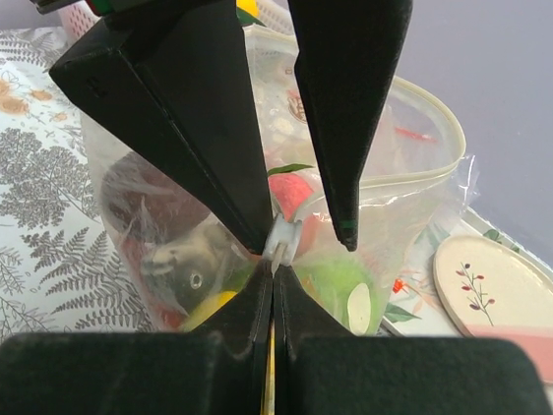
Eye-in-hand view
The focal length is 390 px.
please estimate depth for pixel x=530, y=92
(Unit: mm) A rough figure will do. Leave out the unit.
553

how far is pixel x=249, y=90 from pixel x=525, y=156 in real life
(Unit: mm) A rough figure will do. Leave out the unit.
602

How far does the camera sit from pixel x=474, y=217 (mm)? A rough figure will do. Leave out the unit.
599

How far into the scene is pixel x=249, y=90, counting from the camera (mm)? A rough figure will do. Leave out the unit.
128

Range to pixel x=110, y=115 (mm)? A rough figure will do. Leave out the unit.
93

